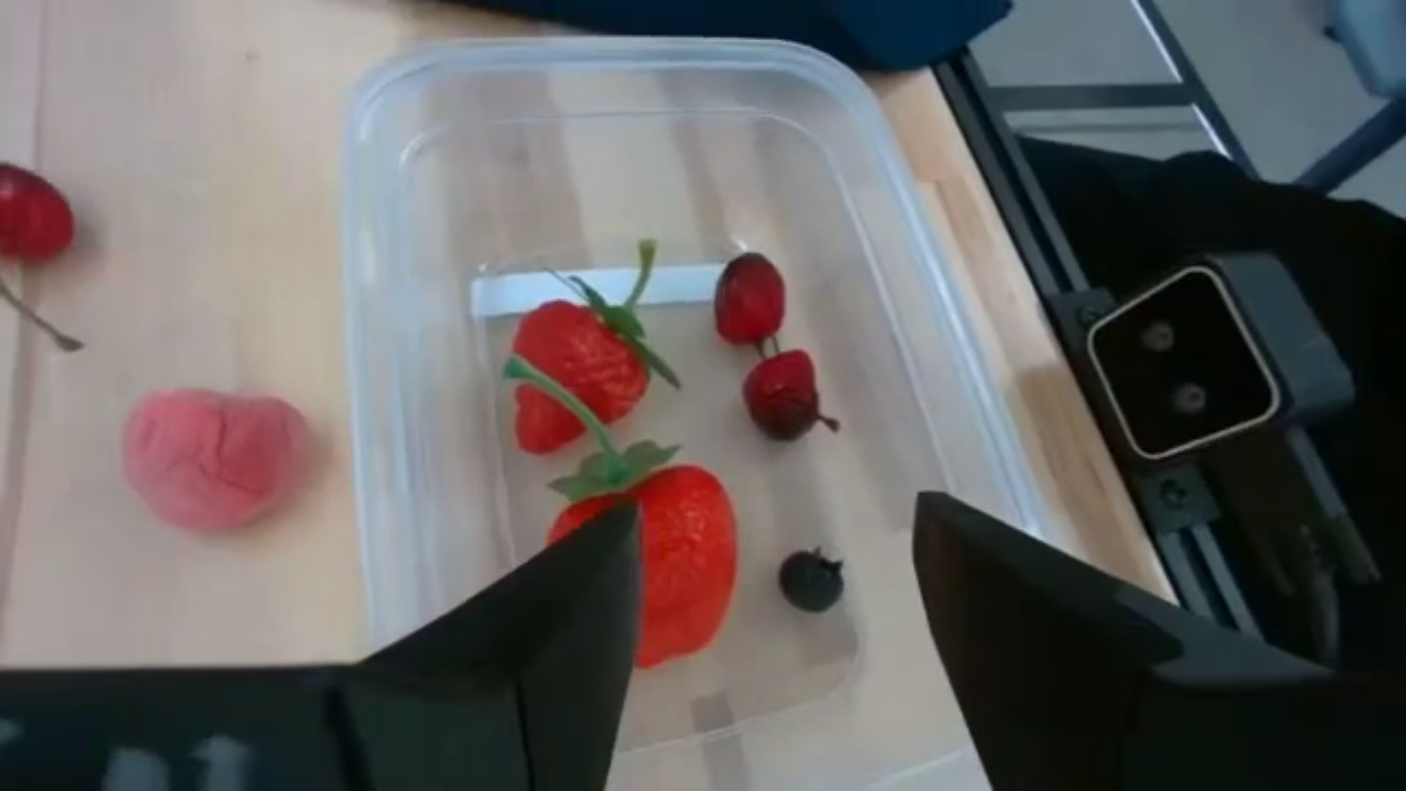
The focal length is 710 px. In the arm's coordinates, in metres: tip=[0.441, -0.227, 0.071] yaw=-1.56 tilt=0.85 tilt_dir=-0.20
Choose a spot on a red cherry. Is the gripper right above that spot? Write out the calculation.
Red cherry: pixel (27, 214)
Spot straight below the gripper: (715, 587)
Error right in the picture ≈ -0.157 m
Error up in the picture ≈ 0.078 m
Picture right, in the arm's axes = (cos(yaw), sin(yaw)) = (cos(-1.56), sin(-1.56)) = (0.011, -1.000)
Picture up, in the arm's axes = (-sin(yaw), cos(yaw)) = (1.000, 0.011)
Move = error right · picture right + error up · picture up = -0.157 · (0.011, -1.000) + 0.078 · (1.000, 0.011) = (0.076, 0.158) m
New position = tip + move = (0.441, -0.227) + (0.076, 0.158) = (0.517, -0.069) m
Length of the move = √(0.076² + 0.158²) = 0.175 m
Lined up (within 0.02 m)? 0.175 ≥ 0.02, so no
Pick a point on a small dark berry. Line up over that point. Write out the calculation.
Small dark berry: pixel (811, 581)
Spot straight below the gripper: (715, 587)
Error right in the picture ≈ 0.028 m
Error up in the picture ≈ 0.007 m
Picture right, in the arm's axes = (cos(yaw), sin(yaw)) = (cos(-1.56), sin(-1.56)) = (0.011, -1.000)
Picture up, in the arm's axes = (-sin(yaw), cos(yaw)) = (1.000, 0.011)
Move = error right · picture right + error up · picture up = 0.028 · (0.011, -1.000) + 0.007 · (1.000, 0.011) = (0.007, -0.028) m
New position = tip + move = (0.441, -0.227) + (0.007, -0.028) = (0.448, -0.255) m
Length of the move = √(0.007² + (-0.028)²) = 0.029 m
Already lined up (within 0.02 m)? 0.029 ≥ 0.02, so no
